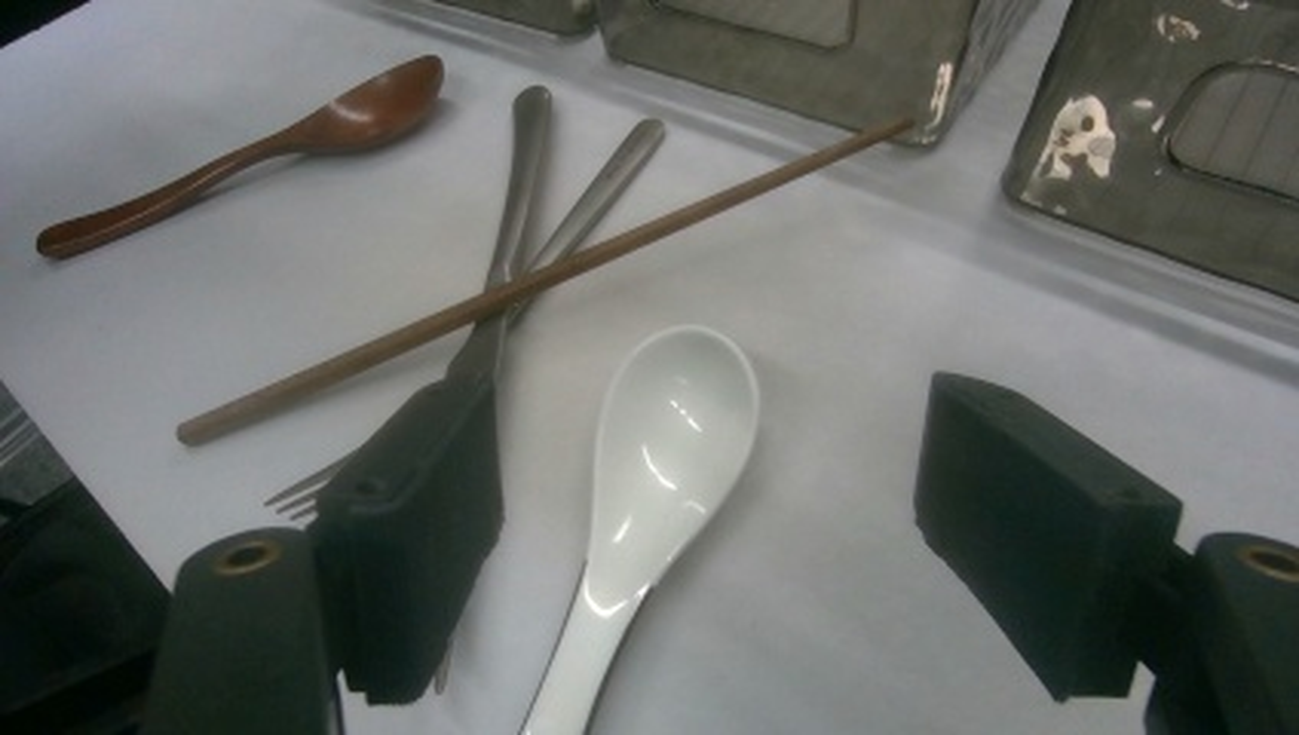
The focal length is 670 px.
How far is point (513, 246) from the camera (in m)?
0.232
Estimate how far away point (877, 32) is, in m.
0.207
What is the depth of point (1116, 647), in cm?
6.8
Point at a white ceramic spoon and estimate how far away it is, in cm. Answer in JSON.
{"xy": [660, 460], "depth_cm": 17.4}
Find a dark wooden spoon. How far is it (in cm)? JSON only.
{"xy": [243, 151], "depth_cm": 27.9}
